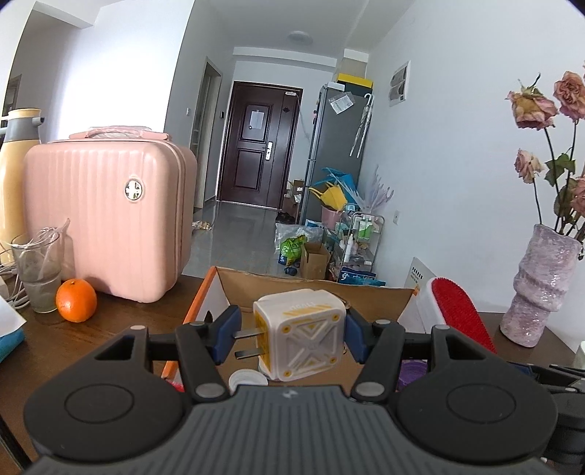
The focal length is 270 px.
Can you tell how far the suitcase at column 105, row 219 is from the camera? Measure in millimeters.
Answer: 299
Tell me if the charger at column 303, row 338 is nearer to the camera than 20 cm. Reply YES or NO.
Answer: YES
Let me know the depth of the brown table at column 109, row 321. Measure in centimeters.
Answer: 30.2
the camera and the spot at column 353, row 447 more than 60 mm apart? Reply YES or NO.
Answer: NO
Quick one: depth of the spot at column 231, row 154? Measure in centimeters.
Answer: 426.6
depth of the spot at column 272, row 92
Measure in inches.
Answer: 155.7
